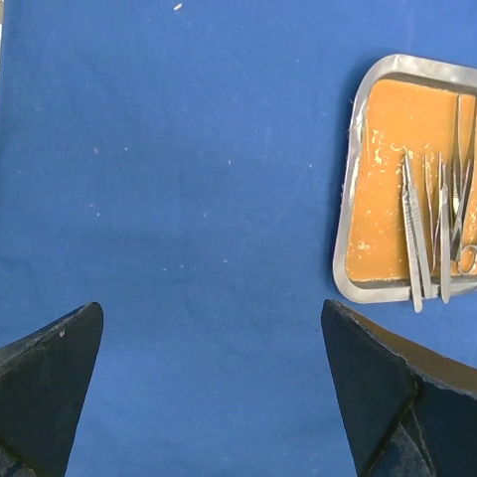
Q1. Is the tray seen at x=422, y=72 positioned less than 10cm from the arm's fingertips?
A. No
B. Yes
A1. A

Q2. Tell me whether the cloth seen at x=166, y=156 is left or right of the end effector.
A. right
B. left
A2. B

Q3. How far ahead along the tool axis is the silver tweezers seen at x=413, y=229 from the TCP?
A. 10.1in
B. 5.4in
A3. B

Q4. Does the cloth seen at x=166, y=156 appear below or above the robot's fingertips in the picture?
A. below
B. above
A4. B

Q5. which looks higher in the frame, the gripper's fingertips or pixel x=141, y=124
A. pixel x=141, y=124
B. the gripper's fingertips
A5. A

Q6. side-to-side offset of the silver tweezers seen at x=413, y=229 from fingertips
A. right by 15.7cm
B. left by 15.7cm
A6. A

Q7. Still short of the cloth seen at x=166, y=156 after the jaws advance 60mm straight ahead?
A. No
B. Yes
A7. B

